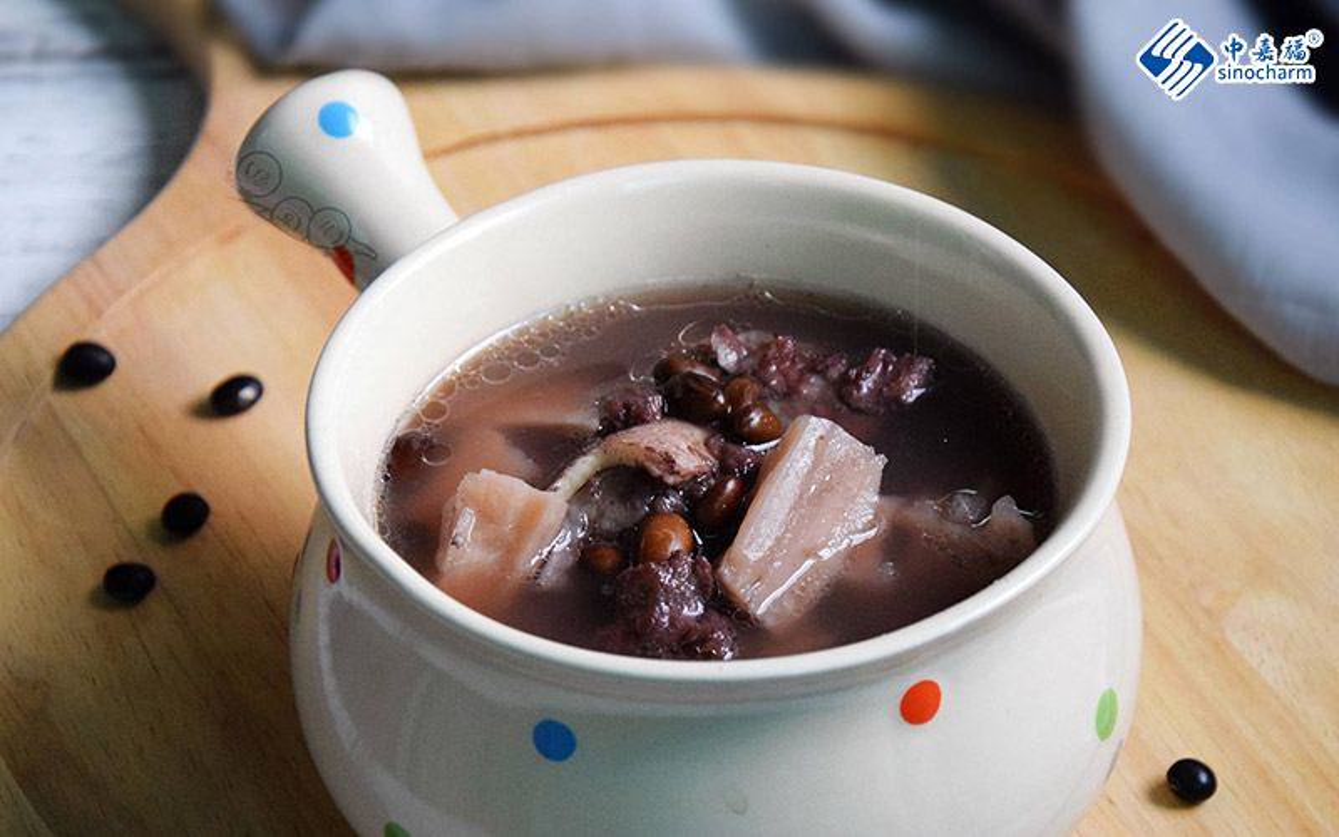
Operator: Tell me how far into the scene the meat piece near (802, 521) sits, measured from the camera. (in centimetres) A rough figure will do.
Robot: approximately 39 cm
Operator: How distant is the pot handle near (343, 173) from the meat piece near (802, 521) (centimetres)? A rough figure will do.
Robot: approximately 11 cm
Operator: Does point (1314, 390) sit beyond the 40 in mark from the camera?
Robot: no
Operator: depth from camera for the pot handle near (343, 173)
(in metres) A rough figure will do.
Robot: approximately 0.43 m
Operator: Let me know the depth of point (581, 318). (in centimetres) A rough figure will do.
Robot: approximately 45 cm
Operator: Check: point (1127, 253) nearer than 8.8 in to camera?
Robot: no
